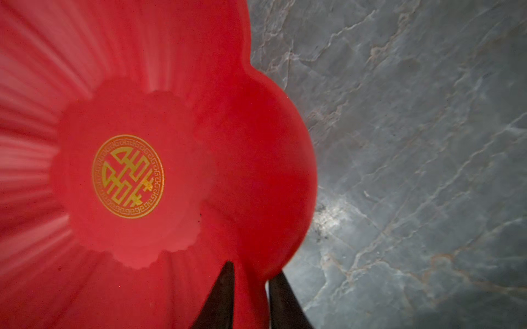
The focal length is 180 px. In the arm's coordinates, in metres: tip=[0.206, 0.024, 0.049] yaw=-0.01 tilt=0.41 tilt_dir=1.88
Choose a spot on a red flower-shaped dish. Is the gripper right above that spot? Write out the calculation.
Red flower-shaped dish: at (158, 174)
Spot straight below the gripper: (250, 269)
Offset right in the image ~ -0.074 m
Offset up in the image ~ 0.040 m
Image right, in the arm's axes = (cos(yaw), sin(yaw)) = (cos(-0.01), sin(-0.01)) = (1.000, -0.010)
Image up, in the arm's axes = (-sin(yaw), cos(yaw)) = (0.010, 1.000)
Move = offset right * image right + offset up * image up = -0.074 * (1.000, -0.010) + 0.040 * (0.010, 1.000) = (-0.074, 0.041) m
Goal = tip + move = (0.206, 0.024) + (-0.074, 0.041) = (0.132, 0.065) m
Distance to move = sqrt((-0.074)**2 + 0.041**2) = 0.085 m
Lined up (within 0.02 m)? 0.085 >= 0.02, so no
